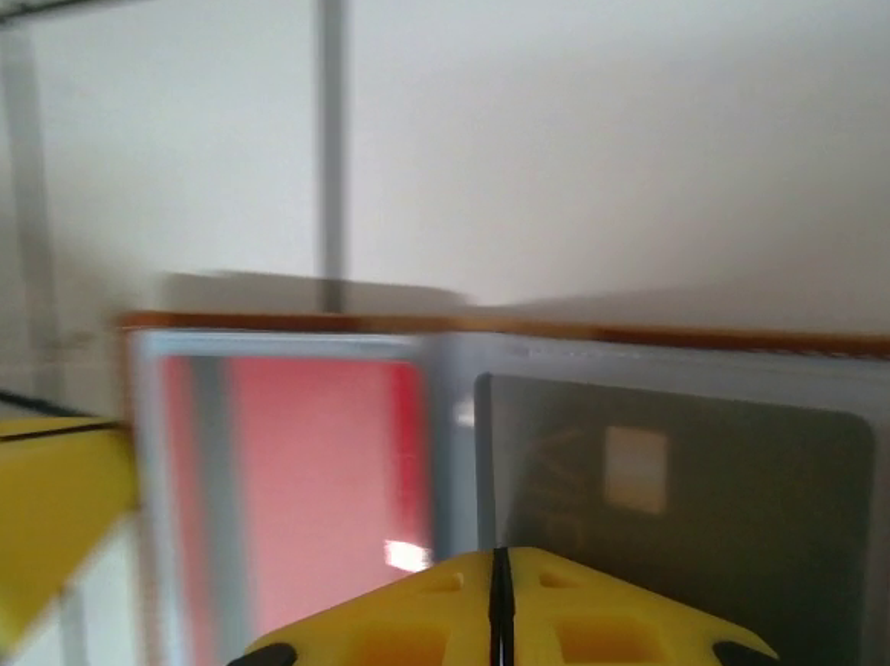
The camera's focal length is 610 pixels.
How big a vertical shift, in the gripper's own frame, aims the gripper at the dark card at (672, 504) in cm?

up by 1.4 cm

